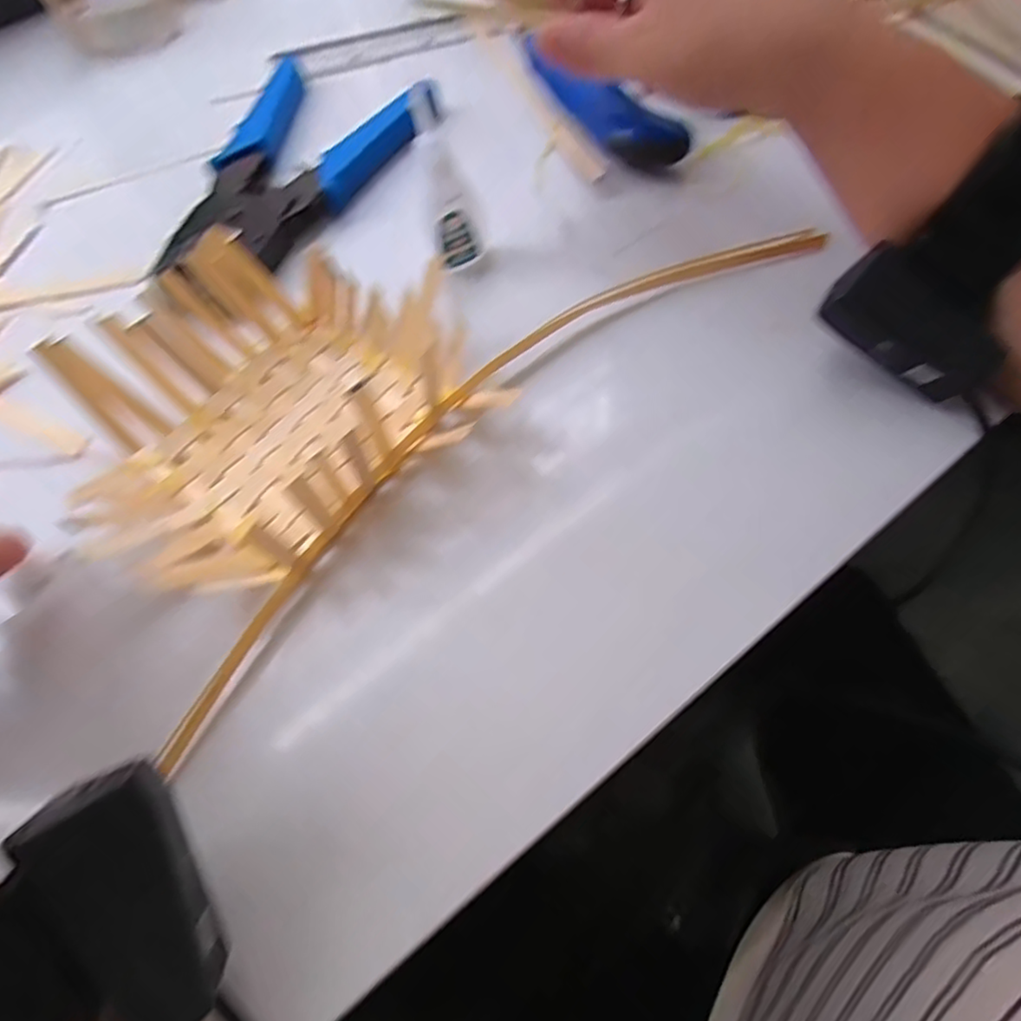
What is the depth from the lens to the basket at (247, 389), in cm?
26.4
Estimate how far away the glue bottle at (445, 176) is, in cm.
28.7
